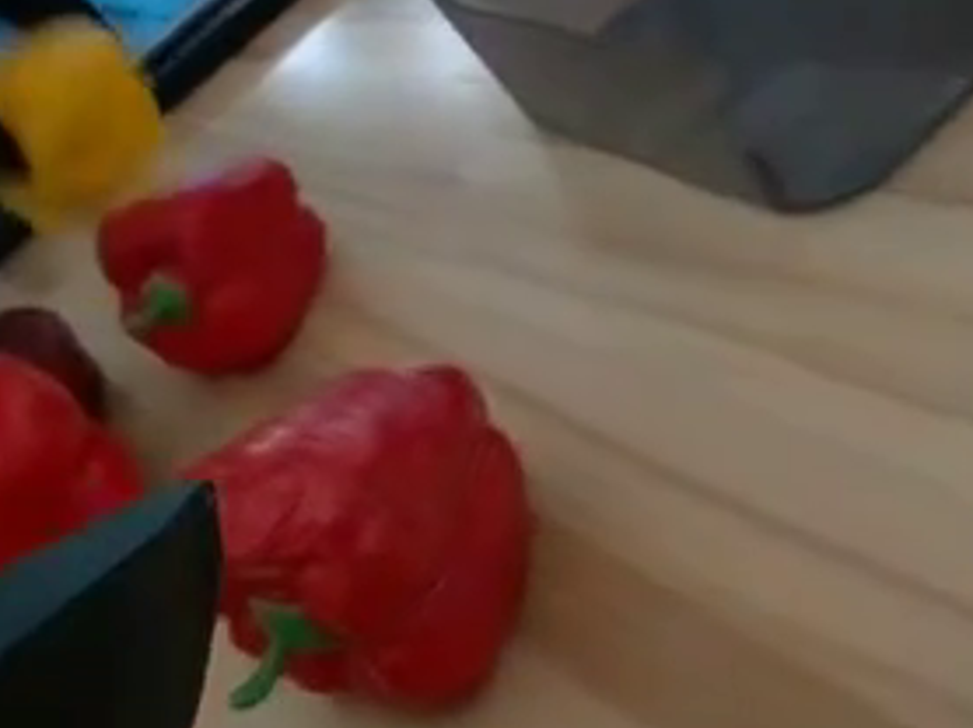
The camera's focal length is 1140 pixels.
(1) Would cropping away the right half of this picture keep the red pepper near 208,250 in view?
Solution: Yes
(2) If the robot turns its camera a little to the left, does the red pepper near 208,250 move toward the middle of the view?
Solution: Yes
